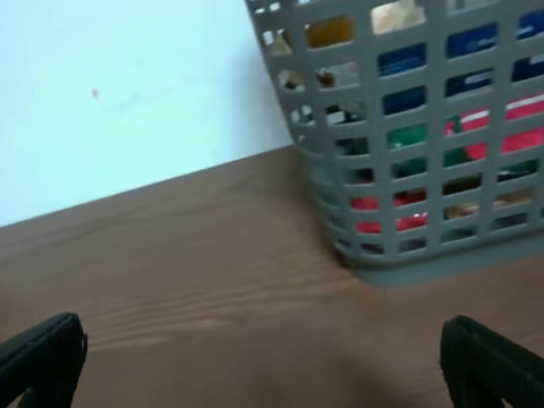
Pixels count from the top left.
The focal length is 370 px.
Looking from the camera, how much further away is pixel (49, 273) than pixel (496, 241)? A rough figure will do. The gap is 18 centimeters.
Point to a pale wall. (79, 91)
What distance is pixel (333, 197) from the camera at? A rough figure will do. Depth: 27 centimeters.
